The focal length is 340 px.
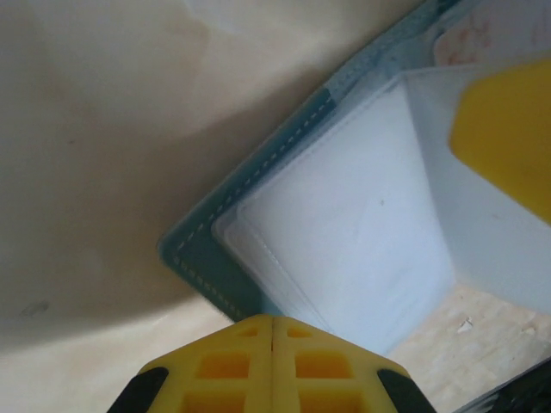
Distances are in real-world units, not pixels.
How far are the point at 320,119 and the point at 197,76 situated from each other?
0.112 feet

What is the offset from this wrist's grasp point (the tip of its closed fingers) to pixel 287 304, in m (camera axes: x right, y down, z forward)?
(0.005, -0.005, 0.013)

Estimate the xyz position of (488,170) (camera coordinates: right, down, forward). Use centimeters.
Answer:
(4.1, -0.7, 6.2)

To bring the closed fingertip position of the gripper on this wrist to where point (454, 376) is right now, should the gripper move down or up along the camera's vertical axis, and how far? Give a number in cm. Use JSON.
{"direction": "down", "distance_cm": 8.1}

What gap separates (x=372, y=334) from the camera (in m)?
0.139

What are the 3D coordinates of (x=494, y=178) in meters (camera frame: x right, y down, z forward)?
(0.041, -0.006, 0.062)

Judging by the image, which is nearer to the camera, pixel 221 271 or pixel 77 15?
pixel 77 15

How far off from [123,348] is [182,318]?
0.060ft

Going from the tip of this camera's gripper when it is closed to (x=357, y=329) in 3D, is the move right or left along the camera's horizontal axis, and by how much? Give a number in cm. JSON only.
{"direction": "right", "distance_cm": 3.3}

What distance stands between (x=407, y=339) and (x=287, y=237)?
11.7 cm

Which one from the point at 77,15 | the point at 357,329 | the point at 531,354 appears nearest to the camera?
the point at 77,15

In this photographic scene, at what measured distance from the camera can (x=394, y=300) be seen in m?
0.138

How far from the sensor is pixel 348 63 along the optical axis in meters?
0.091

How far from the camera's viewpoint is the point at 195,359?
0.068m

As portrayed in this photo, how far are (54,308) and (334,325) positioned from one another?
0.088 meters

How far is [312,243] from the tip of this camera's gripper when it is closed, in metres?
0.028

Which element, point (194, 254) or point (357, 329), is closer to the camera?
point (194, 254)

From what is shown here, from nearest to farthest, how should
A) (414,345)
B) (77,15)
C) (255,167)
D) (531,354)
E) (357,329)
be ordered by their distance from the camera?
(77,15), (255,167), (357,329), (414,345), (531,354)

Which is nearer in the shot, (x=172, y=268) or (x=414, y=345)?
(x=172, y=268)

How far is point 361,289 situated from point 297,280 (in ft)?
0.103

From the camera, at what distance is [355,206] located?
10.7cm

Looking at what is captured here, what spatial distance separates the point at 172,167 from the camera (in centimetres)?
8.2

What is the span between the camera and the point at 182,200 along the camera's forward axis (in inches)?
3.41

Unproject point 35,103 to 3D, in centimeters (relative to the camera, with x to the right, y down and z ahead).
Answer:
(-4.5, -2.0, 6.5)

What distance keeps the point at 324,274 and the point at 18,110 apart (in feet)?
0.296

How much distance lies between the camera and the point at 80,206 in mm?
76

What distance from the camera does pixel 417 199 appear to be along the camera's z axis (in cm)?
12.0
